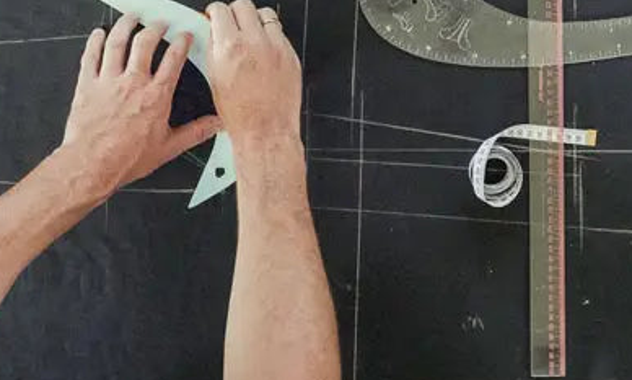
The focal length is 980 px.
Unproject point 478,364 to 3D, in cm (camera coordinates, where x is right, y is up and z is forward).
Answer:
(21, -22, 127)

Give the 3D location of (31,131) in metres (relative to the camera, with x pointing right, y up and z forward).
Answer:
(-0.37, 0.08, 1.28)

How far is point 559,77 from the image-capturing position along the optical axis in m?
1.25

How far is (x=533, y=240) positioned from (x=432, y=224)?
130 mm

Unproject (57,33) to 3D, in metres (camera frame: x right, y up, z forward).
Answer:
(-0.34, 0.20, 1.28)

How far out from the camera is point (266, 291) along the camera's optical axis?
1.13 meters

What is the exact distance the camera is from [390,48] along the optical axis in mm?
1258

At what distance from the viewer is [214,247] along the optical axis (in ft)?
4.17

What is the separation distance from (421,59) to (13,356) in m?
0.64

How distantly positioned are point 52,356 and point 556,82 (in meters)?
0.73

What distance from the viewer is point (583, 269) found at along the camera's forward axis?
4.12ft

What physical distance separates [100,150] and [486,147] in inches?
19.2

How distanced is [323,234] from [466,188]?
0.19 m

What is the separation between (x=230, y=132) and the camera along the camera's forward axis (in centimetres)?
122

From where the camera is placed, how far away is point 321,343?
110 centimetres

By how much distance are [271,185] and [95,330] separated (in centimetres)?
30

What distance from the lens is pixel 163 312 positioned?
4.18ft

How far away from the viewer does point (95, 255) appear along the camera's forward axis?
1.27 m
